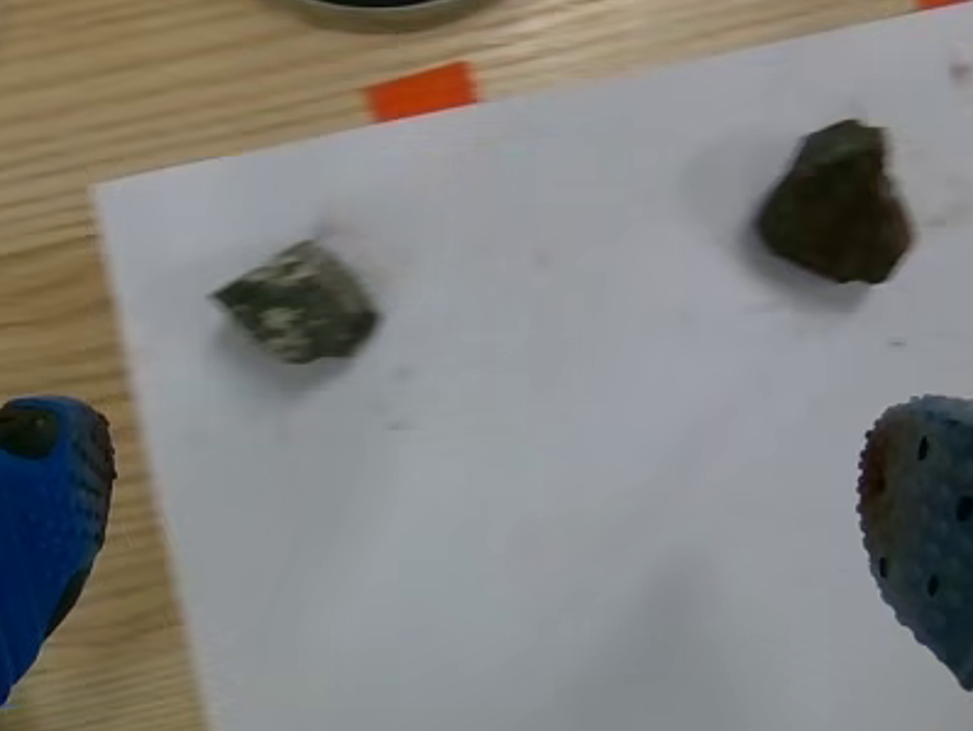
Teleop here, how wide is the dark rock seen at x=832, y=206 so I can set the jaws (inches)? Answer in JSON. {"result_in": 1.0}
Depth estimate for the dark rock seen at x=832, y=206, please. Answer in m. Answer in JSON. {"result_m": 0.161}
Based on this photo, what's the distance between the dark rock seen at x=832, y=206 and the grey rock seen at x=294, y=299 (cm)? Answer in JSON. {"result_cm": 9.2}
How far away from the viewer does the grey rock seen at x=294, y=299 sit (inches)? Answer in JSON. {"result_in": 6.3}
